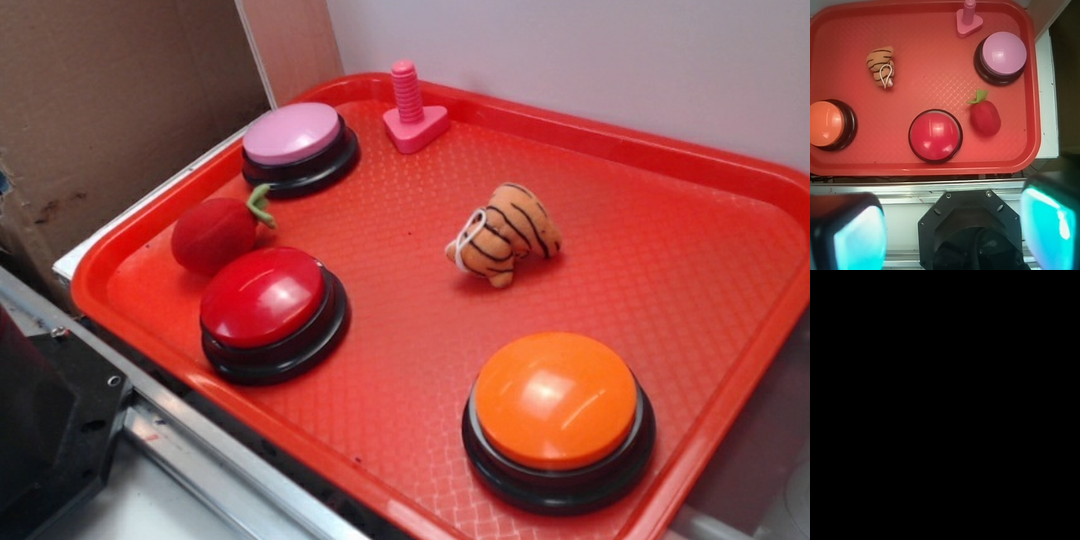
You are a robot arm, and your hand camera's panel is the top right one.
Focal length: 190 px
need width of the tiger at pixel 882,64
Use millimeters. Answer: 38
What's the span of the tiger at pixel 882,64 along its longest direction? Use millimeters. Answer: 57
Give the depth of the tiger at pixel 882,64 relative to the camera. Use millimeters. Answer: 273
